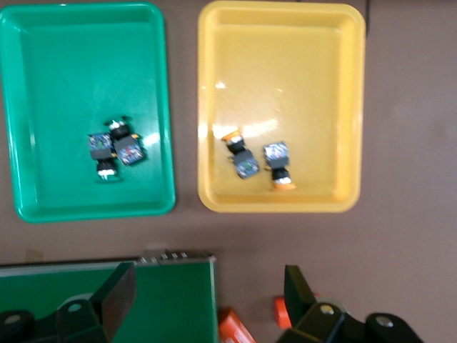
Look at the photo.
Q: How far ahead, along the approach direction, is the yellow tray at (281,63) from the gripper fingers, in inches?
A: About 12.8 in.
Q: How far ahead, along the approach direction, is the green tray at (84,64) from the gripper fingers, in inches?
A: About 12.4 in.
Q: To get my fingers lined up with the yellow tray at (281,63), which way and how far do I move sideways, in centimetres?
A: Right: 10.1 cm.
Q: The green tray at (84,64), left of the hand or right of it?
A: Left.
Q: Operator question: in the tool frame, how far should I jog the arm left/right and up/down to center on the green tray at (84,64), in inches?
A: Left: 8.9 in, up: 8.0 in.
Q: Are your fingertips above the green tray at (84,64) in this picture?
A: No.
